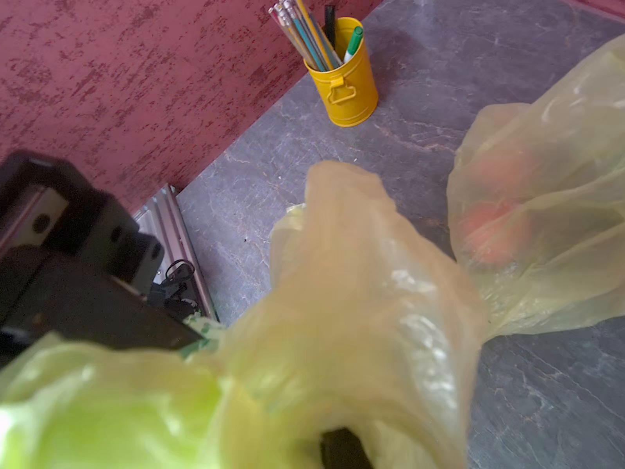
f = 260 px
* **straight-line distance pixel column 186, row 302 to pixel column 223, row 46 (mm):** 439
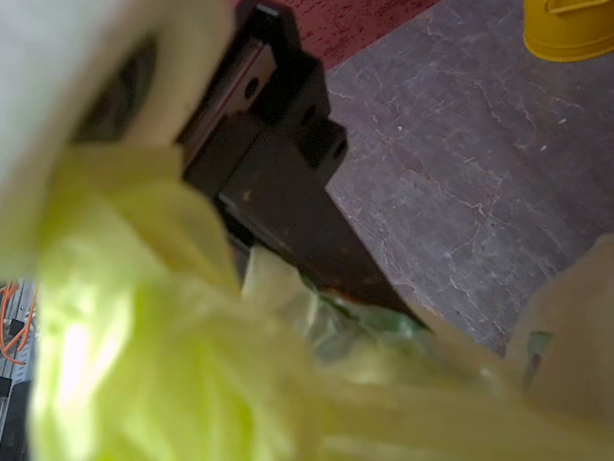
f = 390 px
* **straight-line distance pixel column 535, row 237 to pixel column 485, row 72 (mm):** 193
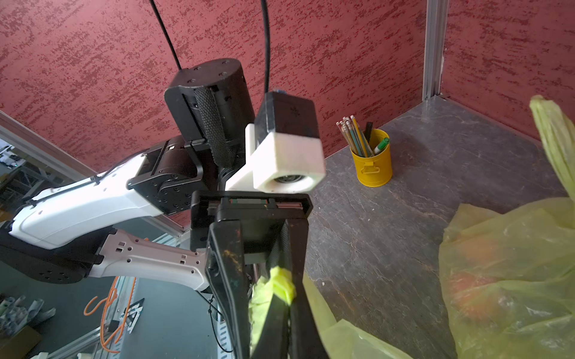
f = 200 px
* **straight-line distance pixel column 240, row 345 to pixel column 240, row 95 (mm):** 166
